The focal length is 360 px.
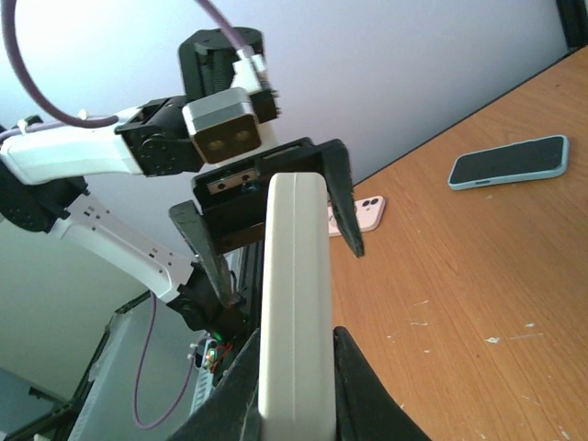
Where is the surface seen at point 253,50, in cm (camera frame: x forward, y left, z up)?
(26.7, 3.0, 12.6)

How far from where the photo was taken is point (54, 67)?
0.663 metres

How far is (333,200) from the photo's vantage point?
258 mm

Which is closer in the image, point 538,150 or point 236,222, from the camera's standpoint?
point 236,222

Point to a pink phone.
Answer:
(363, 213)

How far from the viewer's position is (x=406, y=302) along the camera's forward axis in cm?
47.3

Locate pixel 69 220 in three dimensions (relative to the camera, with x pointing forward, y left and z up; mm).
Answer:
(467, 294, -2)

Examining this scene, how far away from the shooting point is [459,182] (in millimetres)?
548

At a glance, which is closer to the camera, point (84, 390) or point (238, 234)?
point (238, 234)

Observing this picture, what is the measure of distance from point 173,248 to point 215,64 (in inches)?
28.02

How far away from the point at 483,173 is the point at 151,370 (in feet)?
2.376

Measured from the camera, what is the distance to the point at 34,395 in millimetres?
2382

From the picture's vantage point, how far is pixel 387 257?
0.552 metres

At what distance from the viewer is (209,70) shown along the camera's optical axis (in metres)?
0.293

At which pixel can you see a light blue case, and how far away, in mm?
[507,161], 517 mm

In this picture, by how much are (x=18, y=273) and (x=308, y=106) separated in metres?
0.992

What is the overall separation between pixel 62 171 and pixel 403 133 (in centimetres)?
63.2

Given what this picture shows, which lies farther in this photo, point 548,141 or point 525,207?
point 548,141

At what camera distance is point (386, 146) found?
2.577ft
